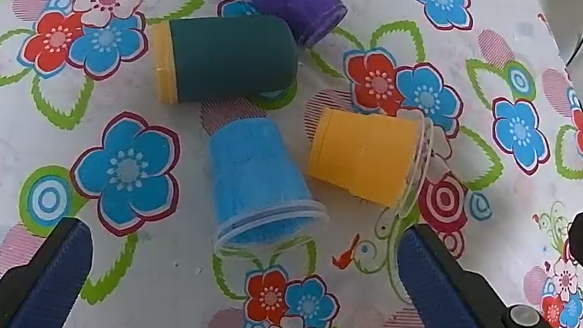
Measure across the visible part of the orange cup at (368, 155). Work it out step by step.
Physical span ≈ 6.1 cm
Opposite edges: (356, 196), (381, 114)
Apparent span = √((381 - 356)² + (196 - 114)²) = 86 px
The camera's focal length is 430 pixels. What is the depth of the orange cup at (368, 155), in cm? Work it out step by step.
Depth = focal length × physical span / apparent span = 430 × 6.1 / 86 = 30.5 cm
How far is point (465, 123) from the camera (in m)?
0.364
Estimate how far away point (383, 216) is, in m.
0.317
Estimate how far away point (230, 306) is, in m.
0.278
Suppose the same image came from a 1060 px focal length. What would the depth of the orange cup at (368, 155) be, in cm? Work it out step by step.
Depth = focal length × physical span / apparent span = 1060 × 6.1 / 86 = 75.2 cm
